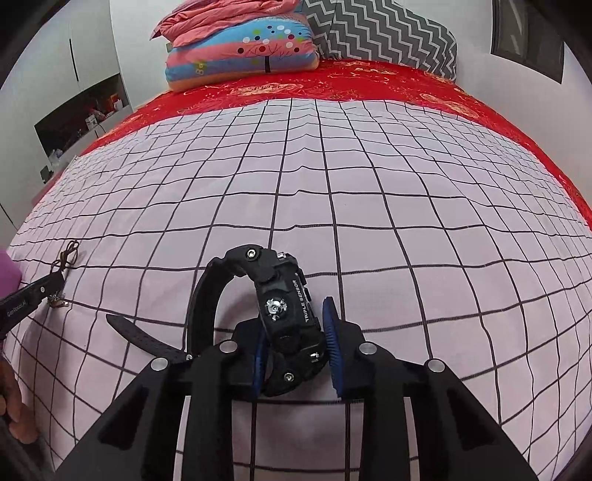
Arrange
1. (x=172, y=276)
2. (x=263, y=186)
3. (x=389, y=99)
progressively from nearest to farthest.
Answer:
(x=172, y=276)
(x=263, y=186)
(x=389, y=99)

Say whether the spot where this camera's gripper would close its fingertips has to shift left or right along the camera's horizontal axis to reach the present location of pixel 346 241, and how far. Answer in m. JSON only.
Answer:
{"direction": "right", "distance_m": 0.033}

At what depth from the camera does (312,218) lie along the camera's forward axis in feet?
0.560

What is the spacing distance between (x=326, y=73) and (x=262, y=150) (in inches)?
29.90

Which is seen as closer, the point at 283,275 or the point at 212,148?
the point at 283,275

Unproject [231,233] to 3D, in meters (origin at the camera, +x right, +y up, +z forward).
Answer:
(-0.048, 0.014, 0.163)

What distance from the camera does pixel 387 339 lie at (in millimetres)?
112

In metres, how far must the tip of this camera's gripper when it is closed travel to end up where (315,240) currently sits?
0.054

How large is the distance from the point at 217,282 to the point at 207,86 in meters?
0.948

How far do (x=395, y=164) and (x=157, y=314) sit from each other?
258 millimetres

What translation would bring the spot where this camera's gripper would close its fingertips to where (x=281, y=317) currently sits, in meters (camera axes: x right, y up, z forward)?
(-0.007, 0.013, -0.049)

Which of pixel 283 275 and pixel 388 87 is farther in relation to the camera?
pixel 388 87

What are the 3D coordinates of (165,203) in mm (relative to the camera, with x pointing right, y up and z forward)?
(-131, 48, 195)

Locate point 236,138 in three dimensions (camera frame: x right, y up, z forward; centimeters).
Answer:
(-8.3, 15.7, 27.7)

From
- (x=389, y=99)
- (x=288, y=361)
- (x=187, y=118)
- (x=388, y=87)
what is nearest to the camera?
(x=288, y=361)

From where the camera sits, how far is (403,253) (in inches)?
5.76

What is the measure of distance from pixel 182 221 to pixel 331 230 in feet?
0.406

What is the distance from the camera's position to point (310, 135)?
266mm

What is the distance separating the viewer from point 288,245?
0.513 ft

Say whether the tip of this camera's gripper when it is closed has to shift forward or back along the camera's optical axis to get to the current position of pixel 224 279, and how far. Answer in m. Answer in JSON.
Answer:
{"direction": "back", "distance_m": 0.027}

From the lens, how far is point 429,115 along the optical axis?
0.349 m

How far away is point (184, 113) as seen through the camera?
1.448 feet

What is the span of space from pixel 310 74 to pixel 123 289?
2.908 feet

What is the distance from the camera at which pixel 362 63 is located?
945 mm

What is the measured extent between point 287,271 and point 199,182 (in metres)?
0.176

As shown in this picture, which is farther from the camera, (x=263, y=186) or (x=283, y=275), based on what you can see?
(x=263, y=186)

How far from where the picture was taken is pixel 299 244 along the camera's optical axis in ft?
0.513
